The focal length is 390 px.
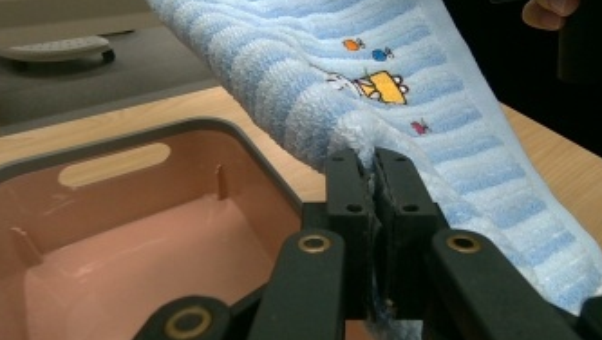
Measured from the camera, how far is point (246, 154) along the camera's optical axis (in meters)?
0.33

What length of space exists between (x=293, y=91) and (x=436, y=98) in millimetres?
85

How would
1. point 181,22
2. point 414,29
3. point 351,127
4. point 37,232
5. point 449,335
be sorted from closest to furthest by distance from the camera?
point 449,335 < point 351,127 < point 181,22 < point 414,29 < point 37,232

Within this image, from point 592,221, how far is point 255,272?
35.2cm

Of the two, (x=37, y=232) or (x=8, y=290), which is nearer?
(x=8, y=290)

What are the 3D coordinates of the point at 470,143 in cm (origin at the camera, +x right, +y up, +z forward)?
(8.1, 1.3, 18.2)

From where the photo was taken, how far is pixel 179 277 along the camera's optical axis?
0.32 metres

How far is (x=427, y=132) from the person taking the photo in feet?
0.59

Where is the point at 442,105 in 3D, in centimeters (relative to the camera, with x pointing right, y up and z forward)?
(6.9, 3.2, 18.8)

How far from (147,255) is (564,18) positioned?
1.110 feet

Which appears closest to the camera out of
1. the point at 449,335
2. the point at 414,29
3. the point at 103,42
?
the point at 449,335

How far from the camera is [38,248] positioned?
0.33 meters

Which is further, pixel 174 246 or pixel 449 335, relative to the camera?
pixel 174 246

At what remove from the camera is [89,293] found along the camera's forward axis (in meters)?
0.31

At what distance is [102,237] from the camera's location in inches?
13.72

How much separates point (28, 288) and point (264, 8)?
0.906 feet

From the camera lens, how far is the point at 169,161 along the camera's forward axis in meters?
0.35

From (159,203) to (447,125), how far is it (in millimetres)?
276

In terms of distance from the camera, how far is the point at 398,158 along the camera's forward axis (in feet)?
0.34

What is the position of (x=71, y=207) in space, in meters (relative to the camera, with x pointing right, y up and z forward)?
(-0.184, -0.030, 0.327)

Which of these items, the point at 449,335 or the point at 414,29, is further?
the point at 414,29

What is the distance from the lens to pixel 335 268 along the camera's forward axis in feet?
0.21

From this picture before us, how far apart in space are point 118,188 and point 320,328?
328 millimetres
